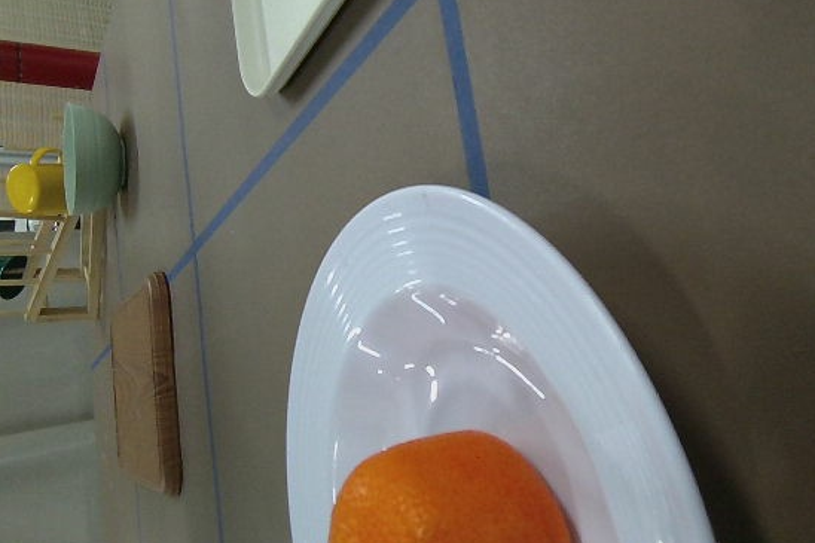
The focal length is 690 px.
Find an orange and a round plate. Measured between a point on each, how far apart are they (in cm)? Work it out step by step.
Orange: at (449, 534), depth ≈ 17.1 cm
Round plate: at (449, 322), depth ≈ 22.3 cm
Difference across the image ≈ 4.9 cm
Depth difference = 22.3 - 17.1 = 5.2 cm
Distance = √(difference across the image² + depth difference²) = √(4.9² + 5.2²) = 7.1 cm
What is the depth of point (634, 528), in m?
0.14
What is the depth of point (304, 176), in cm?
37.0
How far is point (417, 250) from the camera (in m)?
0.21
